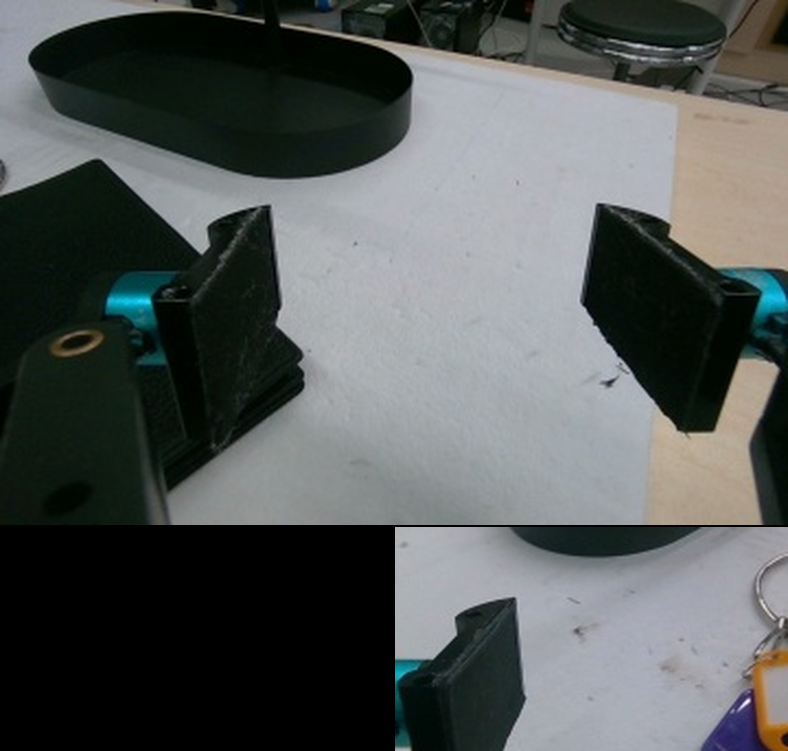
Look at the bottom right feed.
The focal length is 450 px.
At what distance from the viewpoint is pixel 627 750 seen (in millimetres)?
179

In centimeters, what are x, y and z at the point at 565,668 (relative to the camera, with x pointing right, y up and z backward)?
(-1.2, -1.4, -21.4)

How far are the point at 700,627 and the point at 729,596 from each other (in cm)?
3.1

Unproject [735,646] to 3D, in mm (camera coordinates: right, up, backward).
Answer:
(69, -3, -212)

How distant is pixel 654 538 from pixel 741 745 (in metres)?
0.15

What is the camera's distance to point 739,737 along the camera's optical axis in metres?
0.17

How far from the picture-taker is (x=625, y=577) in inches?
10.29

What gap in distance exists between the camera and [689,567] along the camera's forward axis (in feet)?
0.86

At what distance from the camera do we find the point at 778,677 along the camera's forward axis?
17.7 centimetres

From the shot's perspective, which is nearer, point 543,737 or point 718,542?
point 543,737

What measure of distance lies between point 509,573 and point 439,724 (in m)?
0.21

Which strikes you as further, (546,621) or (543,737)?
(546,621)

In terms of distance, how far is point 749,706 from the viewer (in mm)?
174

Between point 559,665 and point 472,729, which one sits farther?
point 559,665

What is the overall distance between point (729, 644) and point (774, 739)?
63 millimetres

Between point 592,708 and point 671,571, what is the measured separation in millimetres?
105

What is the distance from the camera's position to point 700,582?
251 mm

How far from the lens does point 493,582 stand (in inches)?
10.70

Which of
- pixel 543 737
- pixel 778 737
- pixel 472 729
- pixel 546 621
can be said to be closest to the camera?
pixel 472 729

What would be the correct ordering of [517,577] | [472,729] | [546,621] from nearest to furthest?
1. [472,729]
2. [546,621]
3. [517,577]

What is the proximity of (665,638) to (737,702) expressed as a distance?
0.186 feet

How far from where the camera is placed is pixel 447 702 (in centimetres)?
7.3

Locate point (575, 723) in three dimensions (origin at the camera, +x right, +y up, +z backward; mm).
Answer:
(-6, -35, -191)
